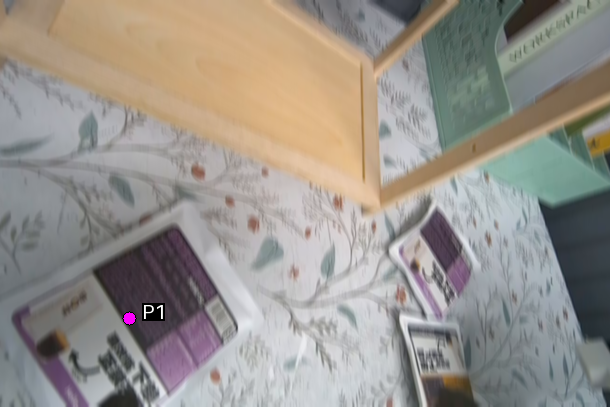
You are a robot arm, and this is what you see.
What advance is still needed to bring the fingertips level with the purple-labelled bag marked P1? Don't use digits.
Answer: Eight centimetres.
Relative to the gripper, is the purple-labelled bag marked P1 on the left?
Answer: Yes.
